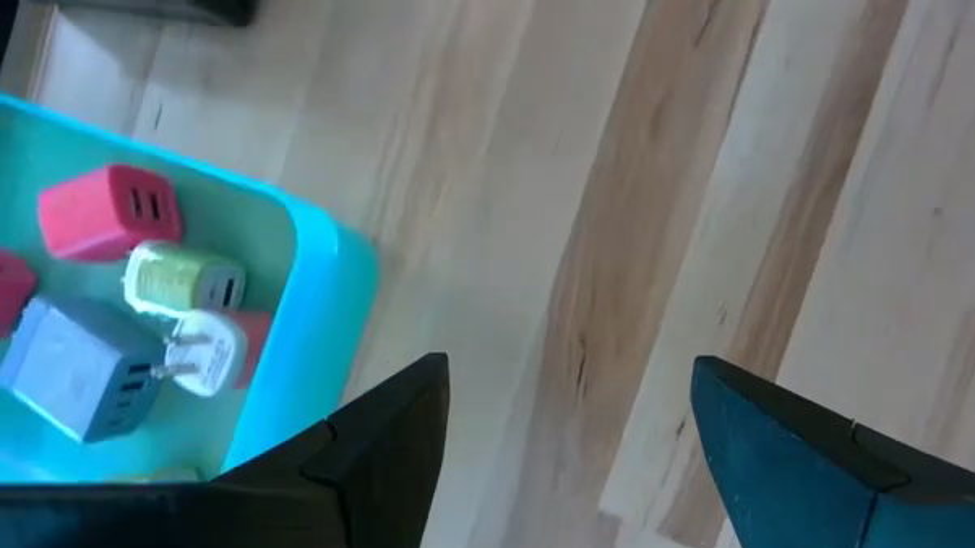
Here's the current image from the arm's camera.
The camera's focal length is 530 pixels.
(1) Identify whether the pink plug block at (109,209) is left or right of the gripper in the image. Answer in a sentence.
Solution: The pink plug block at (109,209) lies to the gripper's left.
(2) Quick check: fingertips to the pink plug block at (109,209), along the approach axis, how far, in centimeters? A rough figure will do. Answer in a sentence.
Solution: The along-axis distance from the fingertips to the pink plug block at (109,209) works out to 12 cm.
